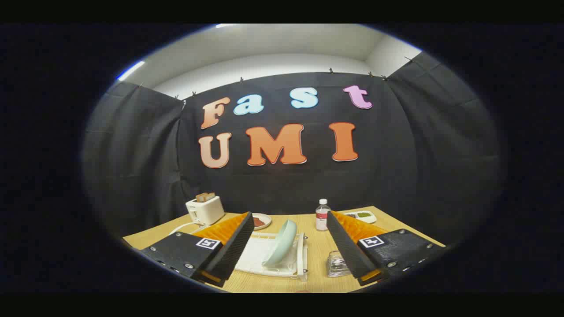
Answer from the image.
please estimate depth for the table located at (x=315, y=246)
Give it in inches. 17.6 in
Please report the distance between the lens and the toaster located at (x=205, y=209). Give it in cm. 60.5 cm
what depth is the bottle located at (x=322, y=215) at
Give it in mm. 536 mm
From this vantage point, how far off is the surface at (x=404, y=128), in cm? 69.8 cm
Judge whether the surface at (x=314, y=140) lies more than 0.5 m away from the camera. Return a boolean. True
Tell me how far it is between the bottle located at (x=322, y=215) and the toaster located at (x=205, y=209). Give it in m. 0.551 m
